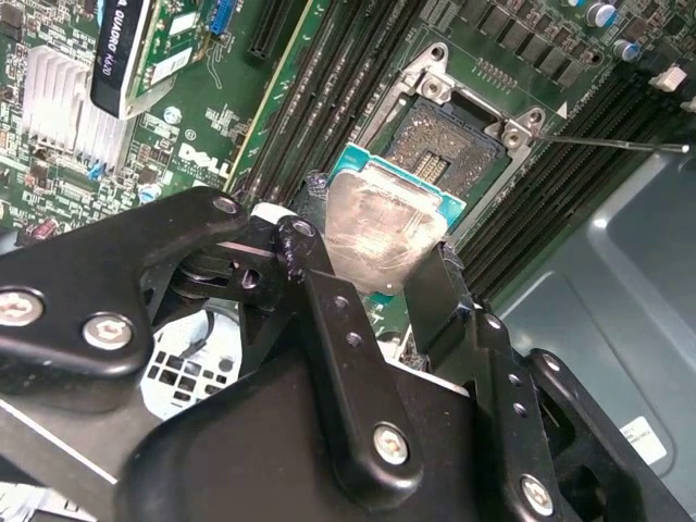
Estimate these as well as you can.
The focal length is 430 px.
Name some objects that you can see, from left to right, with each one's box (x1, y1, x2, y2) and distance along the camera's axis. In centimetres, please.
green motherboard: [0, 0, 696, 245], 19.8 cm
silver heatsink: [23, 46, 132, 169], 19.3 cm
black memory slot: [240, 0, 366, 200], 20.9 cm
black memory slot: [248, 0, 294, 60], 17.5 cm
black memory slot: [282, 2, 398, 200], 18.2 cm
black memory slot: [460, 72, 681, 299], 21.9 cm

